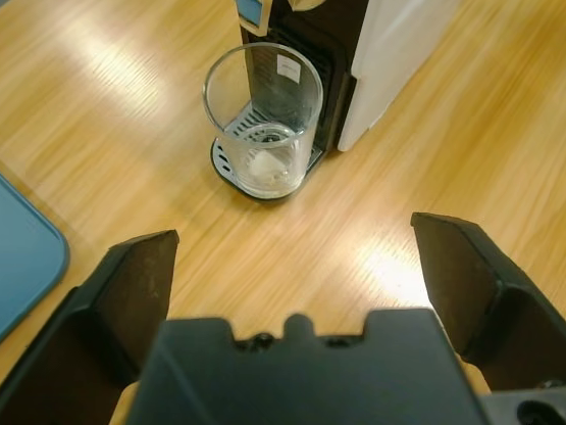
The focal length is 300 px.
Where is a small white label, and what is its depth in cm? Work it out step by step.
Location: (287, 66)
Edges: (277, 62), (300, 74)
Span in the image = √((300 - 277)² + (74 - 62)²) = 26 px
True span ≈ 1.8 cm
Distance = focal length · true span / span in the image = 300 · 1.8 / 26 = 20.8 cm
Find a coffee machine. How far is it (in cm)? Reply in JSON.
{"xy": [366, 38], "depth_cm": 15.8}
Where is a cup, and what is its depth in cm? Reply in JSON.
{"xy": [260, 135], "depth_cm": 26.6}
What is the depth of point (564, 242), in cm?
28.4
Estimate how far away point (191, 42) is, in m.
0.321
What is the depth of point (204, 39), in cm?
32.3
